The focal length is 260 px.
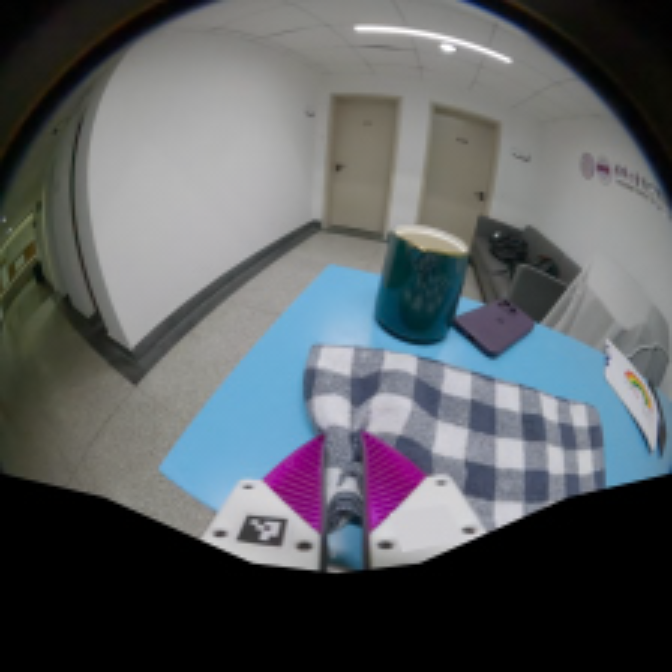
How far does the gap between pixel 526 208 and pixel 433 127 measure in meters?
1.655

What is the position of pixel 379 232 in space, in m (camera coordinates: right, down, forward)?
(0.624, -1.490, 3.576)

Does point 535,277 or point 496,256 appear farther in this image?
point 496,256

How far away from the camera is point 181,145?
116.9 centimetres

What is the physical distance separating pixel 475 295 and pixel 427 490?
2.764 metres

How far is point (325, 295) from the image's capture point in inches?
15.11

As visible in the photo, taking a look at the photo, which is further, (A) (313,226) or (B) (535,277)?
(A) (313,226)

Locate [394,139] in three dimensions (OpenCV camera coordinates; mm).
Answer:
(780, -2631, 2729)

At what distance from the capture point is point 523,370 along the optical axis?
284 mm

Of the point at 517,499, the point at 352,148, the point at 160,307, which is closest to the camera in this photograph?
the point at 517,499

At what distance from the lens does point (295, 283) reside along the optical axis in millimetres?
2339

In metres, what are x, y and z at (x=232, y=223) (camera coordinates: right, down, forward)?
(-0.930, -1.000, 2.070)

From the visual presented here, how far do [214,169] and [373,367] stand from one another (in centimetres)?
215.1

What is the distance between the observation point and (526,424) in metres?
0.194

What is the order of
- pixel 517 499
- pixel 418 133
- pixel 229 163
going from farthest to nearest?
pixel 418 133 → pixel 229 163 → pixel 517 499

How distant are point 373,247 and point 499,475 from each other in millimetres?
3340

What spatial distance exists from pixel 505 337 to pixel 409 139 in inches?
136.20

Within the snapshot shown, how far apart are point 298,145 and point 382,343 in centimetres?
330.6

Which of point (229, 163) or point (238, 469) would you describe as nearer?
point (238, 469)

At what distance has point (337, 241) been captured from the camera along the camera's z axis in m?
3.306

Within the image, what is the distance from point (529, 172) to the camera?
2172 millimetres

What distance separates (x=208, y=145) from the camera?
1404mm

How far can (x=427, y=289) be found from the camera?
0.882 feet
